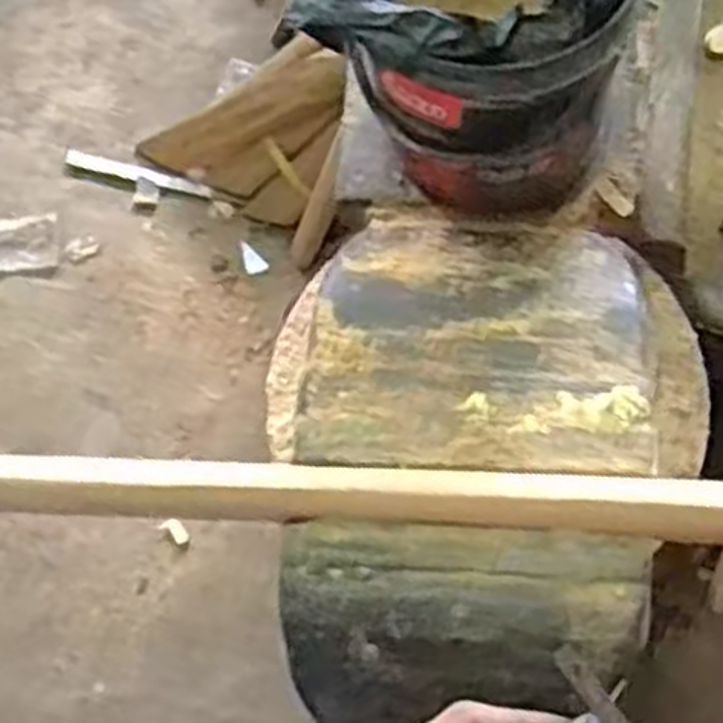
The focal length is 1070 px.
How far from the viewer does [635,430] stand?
1.375 feet

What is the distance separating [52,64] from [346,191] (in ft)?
4.104

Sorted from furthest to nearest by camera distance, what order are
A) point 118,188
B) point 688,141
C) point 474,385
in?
point 118,188, point 688,141, point 474,385

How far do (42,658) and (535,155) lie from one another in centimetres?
112.3

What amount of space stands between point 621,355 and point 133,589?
1.074 m

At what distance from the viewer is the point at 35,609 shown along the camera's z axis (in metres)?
1.415

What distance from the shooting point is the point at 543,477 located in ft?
1.359

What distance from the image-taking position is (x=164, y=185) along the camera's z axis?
1537 mm

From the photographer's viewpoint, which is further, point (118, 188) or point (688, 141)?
point (118, 188)

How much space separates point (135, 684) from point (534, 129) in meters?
1.082

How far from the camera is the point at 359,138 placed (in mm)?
545

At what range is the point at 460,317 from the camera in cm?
45.0

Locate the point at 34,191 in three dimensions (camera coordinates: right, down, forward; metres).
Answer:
(-0.452, -0.238, 1.571)

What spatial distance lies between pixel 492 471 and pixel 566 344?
6.3 cm

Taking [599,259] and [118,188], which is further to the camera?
[118,188]

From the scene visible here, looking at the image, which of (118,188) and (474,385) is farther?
(118,188)

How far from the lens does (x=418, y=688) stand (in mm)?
417

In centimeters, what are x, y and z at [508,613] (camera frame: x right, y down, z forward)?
(5.7, 9.7, 40.8)

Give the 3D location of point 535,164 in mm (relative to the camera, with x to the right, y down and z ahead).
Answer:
(80, -90, 483)

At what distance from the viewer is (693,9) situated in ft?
2.362

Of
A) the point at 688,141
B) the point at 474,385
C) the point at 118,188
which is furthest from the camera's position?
the point at 118,188

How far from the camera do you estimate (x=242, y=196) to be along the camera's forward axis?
4.921 ft

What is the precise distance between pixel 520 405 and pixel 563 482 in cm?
3.7
